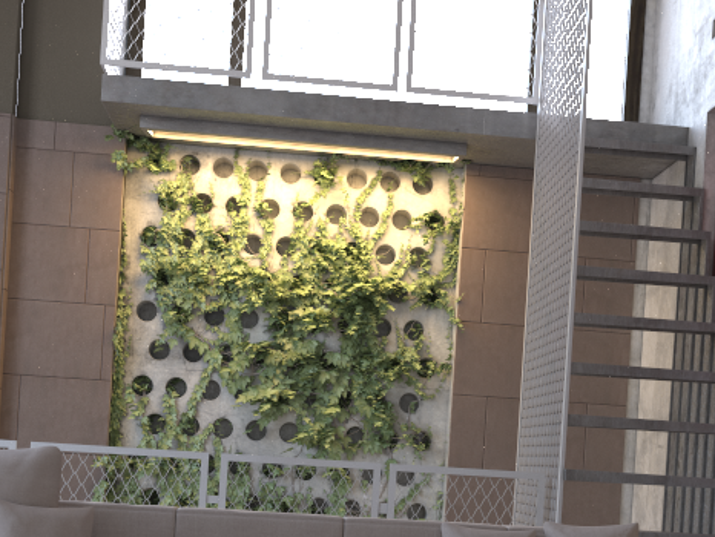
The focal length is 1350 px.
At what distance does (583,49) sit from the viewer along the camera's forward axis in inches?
286

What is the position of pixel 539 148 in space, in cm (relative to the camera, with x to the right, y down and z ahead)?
(111, -73, 837)

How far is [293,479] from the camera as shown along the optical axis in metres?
9.20

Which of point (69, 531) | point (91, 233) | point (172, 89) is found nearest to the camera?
point (69, 531)

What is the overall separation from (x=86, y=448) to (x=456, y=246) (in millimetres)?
3418

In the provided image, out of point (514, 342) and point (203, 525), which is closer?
point (203, 525)

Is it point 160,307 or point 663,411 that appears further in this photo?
point 160,307

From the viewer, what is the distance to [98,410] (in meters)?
9.07

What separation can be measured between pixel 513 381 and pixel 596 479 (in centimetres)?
239

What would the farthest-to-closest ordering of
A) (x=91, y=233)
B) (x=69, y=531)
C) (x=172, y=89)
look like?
1. (x=91, y=233)
2. (x=172, y=89)
3. (x=69, y=531)

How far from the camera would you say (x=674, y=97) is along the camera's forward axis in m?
9.09

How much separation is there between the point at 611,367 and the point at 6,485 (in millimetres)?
3660

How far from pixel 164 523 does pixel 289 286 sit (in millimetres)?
4480

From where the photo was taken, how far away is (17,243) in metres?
9.19

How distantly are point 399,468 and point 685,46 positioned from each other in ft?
12.0

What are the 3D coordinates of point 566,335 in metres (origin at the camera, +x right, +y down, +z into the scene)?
(1.10, 0.35, 7.06)

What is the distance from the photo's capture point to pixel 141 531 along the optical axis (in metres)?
4.91

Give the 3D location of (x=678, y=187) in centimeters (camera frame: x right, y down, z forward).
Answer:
(195, -48, 822)

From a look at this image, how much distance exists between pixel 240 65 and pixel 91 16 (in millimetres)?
1021

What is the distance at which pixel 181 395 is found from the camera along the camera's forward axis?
9435 millimetres

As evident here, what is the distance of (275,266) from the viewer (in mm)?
9397

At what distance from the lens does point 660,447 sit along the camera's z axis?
858cm
